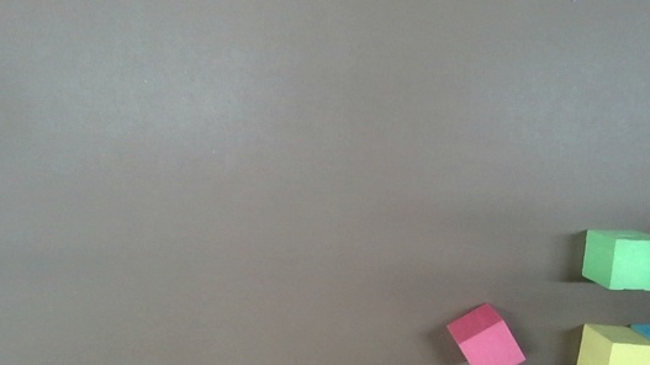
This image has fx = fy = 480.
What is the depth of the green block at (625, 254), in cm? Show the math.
Real size ≈ 6.7 cm
Endpoints: (624, 289), (626, 231)
Size in the image = √((626 − 624)² + (289 − 231)²) = 58 px
Distance from the camera = focal length × real size ÷ size in the image = 480 × 6.7 ÷ 58 = 55.4 cm
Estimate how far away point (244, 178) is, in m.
0.60
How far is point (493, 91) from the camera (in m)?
0.57
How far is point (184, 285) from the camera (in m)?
0.63
